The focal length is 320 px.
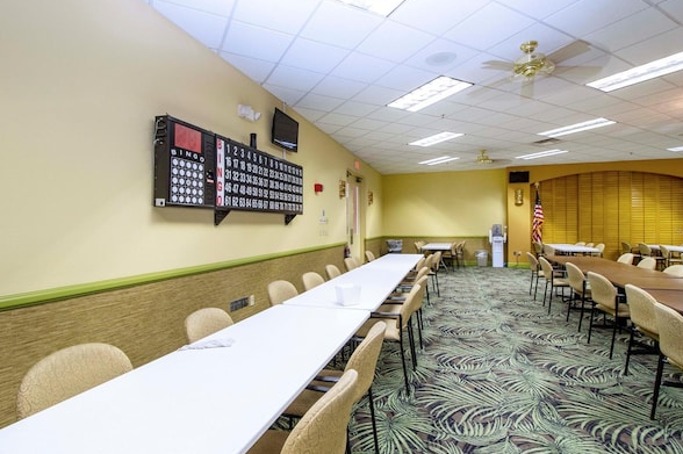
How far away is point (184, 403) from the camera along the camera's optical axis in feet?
3.57

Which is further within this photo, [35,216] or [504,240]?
[504,240]

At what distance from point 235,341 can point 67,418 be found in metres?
0.72

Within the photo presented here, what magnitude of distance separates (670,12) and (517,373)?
3.27 m

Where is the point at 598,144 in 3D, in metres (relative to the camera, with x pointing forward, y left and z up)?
(6.94, -5.55, 1.77)

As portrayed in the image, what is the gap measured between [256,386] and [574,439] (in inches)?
83.1

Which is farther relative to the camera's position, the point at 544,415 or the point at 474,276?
the point at 474,276

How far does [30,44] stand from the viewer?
5.96 ft

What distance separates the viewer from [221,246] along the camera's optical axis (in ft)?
10.8

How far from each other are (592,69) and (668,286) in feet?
7.83

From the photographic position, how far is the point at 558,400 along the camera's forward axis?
2.46 metres

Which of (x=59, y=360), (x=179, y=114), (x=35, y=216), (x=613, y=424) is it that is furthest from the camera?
(x=179, y=114)

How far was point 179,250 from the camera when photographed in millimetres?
2793

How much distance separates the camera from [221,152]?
3041 mm

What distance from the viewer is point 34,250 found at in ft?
5.96

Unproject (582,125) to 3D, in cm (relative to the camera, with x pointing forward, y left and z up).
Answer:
(571, -427, 179)

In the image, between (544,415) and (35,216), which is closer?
(35,216)

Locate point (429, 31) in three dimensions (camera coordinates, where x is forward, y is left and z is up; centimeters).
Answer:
(286, -77, 172)

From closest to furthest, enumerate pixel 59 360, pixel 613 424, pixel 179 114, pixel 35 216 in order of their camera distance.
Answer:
pixel 59 360 → pixel 35 216 → pixel 613 424 → pixel 179 114

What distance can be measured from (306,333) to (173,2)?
8.58ft

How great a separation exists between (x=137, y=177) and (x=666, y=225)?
1209 centimetres

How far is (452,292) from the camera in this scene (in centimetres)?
630

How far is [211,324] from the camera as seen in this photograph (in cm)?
195
